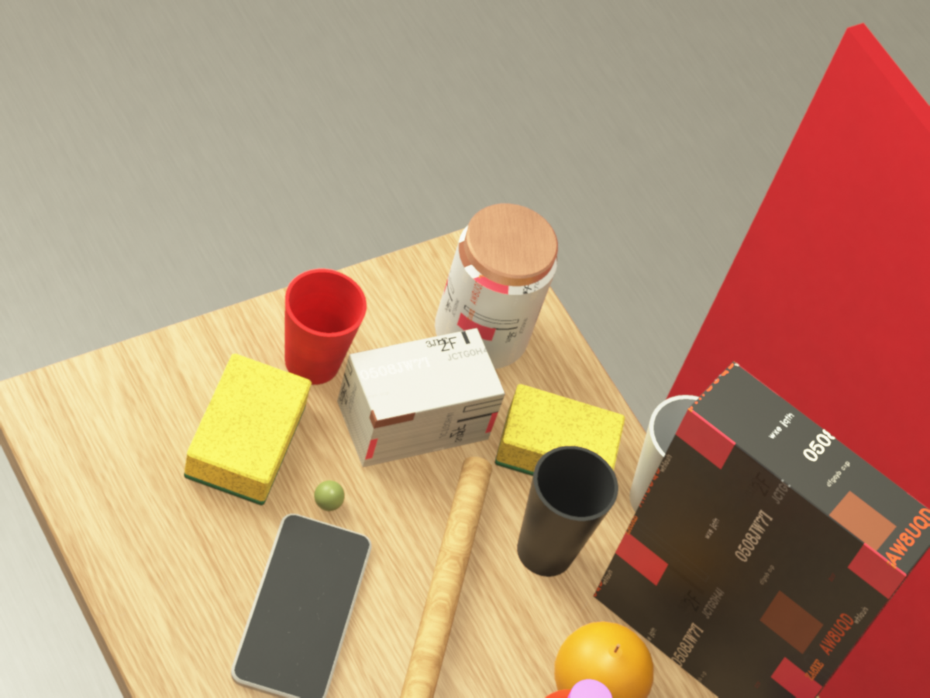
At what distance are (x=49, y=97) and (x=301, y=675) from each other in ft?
5.368

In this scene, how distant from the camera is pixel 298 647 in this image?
162.1cm

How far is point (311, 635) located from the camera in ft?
5.345

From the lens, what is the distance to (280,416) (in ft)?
5.582

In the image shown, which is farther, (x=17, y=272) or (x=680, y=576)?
(x=17, y=272)

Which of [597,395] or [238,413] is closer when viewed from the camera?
[238,413]

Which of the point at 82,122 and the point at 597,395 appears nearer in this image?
the point at 597,395

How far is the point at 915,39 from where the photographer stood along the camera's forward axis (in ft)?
11.351

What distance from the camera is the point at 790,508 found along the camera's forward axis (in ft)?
4.819

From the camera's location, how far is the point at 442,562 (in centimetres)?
167.1

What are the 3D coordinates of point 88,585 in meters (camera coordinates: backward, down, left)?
(-1.627, 0.183, 0.292)

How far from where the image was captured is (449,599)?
1.651 meters

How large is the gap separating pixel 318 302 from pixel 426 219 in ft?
4.276

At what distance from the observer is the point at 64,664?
8.380ft

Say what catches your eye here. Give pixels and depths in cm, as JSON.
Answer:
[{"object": "sponge", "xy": [246, 429], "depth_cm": 168.9}]

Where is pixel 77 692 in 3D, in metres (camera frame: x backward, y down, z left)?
(-2.537, 0.415, 0.468)

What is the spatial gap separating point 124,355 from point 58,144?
131.9 centimetres

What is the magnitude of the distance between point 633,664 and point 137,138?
5.410 feet
